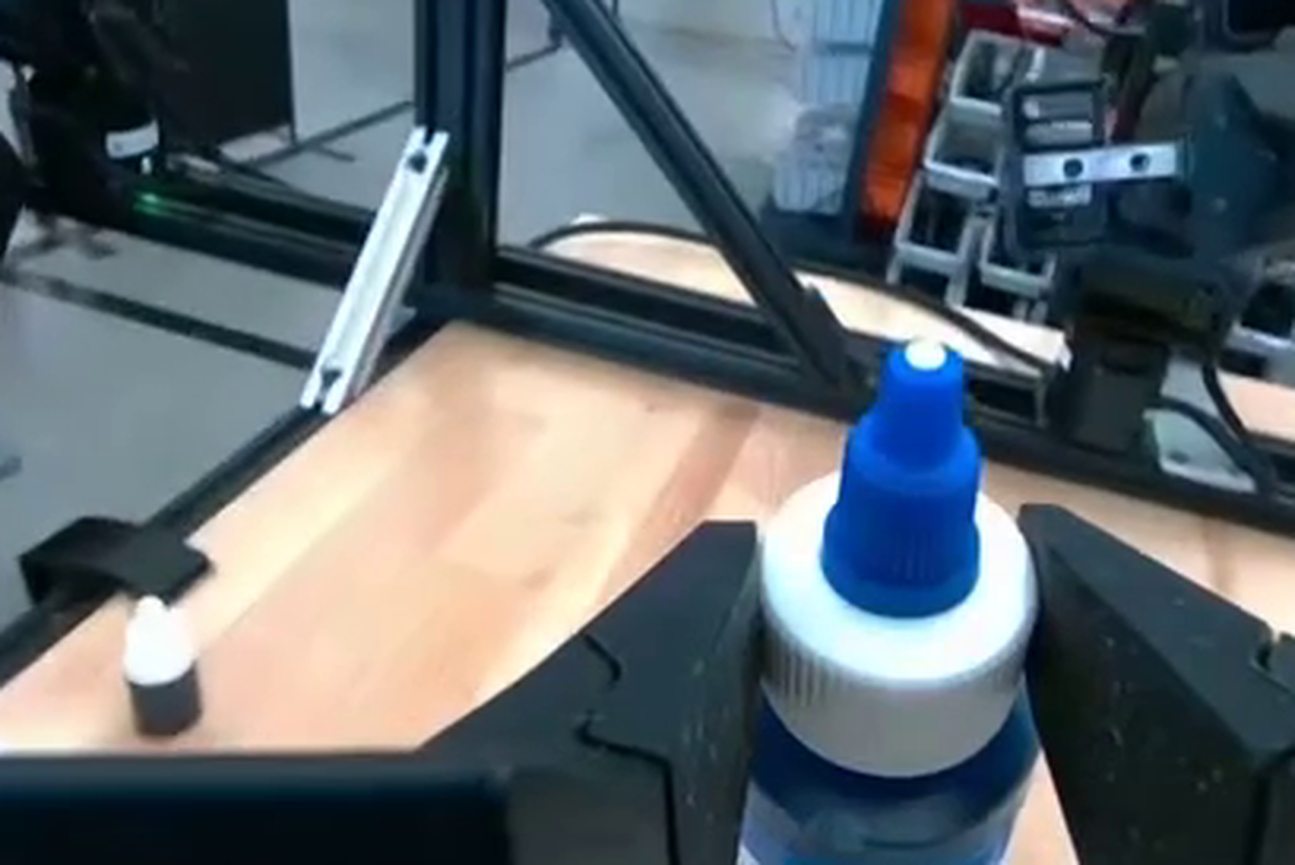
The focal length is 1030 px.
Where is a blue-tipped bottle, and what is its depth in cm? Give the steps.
Pixel: (900, 590)
Edge pixels: (769, 633), (1024, 653)
Apparent size = sqrt((1024 - 769)^2 + (653 - 633)^2) = 256 px
Actual size: about 2.3 cm
Depth = focal length * actual size / apparent size = 1030 * 2.3 / 256 = 9.3 cm
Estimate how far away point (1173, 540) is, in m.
0.51
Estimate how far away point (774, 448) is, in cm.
52.0
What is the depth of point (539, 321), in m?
0.57
